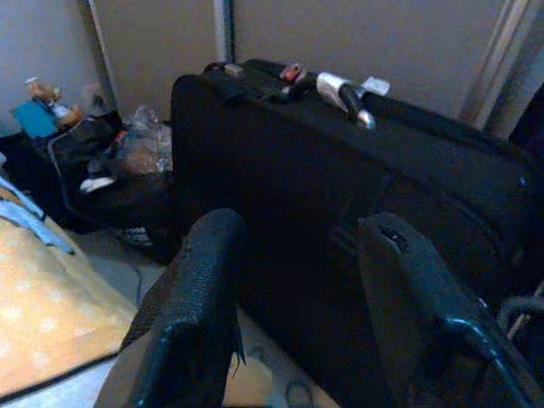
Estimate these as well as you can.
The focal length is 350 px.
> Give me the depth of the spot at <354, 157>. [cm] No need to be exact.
I'd estimate 46 centimetres.
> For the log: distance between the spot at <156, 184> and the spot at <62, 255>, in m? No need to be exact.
0.56 metres or so.
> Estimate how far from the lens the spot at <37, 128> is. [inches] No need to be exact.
The depth is 43 inches.
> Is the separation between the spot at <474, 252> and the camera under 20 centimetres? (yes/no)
No.
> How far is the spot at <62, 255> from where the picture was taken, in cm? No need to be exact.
Maybe 38 centimetres.
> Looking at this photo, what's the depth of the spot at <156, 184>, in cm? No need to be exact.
Close to 92 centimetres.
